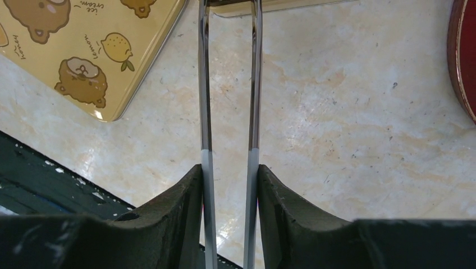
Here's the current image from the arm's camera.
In this photo, the way the red plate seen at column 461, row 32 must go, left or right, to reach the tweezers seen at column 209, row 193 is left.
Looking at the image, the red plate seen at column 461, row 32 is positioned relative to the tweezers seen at column 209, row 193 in this vertical direction: up.
toward the tweezers seen at column 209, row 193, the camera-relative depth direction for the red plate seen at column 461, row 32: closer
